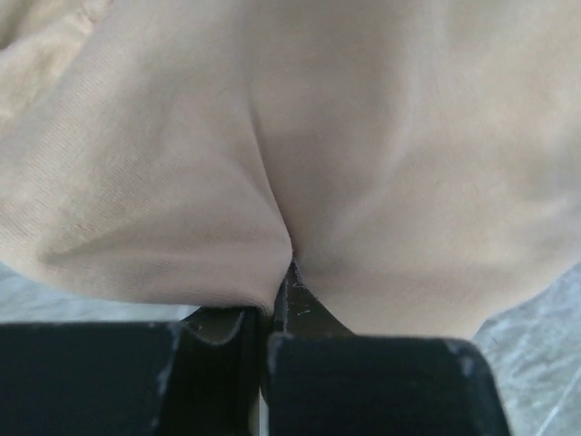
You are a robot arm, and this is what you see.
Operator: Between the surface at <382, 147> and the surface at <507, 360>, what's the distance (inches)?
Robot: about 7.5in
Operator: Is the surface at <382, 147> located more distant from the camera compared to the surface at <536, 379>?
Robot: no
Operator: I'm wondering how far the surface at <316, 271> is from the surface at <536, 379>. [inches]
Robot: about 8.3in
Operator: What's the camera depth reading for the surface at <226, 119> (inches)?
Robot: about 4.4in
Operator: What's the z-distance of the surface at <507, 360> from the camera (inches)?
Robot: about 9.1in
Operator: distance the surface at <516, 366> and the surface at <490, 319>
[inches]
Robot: about 2.3in
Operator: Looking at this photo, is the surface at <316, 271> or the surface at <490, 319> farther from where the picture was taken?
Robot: the surface at <490, 319>
